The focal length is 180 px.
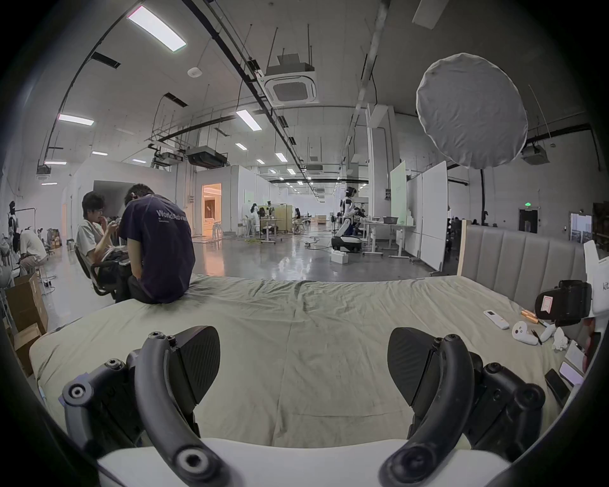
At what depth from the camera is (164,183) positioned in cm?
562.4

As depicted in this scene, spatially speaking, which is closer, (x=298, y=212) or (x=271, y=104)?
(x=271, y=104)

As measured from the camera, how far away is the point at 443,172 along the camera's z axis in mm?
2067

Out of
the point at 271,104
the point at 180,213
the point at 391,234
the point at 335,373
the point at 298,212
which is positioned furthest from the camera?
the point at 298,212

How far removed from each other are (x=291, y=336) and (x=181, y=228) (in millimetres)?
691

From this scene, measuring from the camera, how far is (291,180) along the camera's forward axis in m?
7.22

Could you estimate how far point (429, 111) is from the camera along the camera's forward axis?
31.26 inches

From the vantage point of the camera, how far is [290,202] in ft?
24.24

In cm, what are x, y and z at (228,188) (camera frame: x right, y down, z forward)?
(-305.5, -221.2, 657.6)

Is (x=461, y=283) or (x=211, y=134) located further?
(x=211, y=134)

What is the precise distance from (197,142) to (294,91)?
208.26 inches

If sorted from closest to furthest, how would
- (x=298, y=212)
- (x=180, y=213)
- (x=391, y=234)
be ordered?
(x=180, y=213), (x=391, y=234), (x=298, y=212)

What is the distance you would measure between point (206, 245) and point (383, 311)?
5.65 m

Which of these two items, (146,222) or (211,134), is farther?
(211,134)

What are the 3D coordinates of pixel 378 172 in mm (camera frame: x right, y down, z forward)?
(2462, -2378, 5403)

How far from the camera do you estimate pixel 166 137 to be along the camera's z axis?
4.24 meters

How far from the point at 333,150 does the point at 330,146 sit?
224 millimetres

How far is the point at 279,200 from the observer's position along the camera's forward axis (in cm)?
748.6

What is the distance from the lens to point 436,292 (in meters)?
0.75

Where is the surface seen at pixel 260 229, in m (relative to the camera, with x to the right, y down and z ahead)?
(-1.495, -0.491, 5.959)

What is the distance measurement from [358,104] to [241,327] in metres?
5.88

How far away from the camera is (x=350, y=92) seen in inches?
162.86

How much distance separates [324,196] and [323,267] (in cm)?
481.1
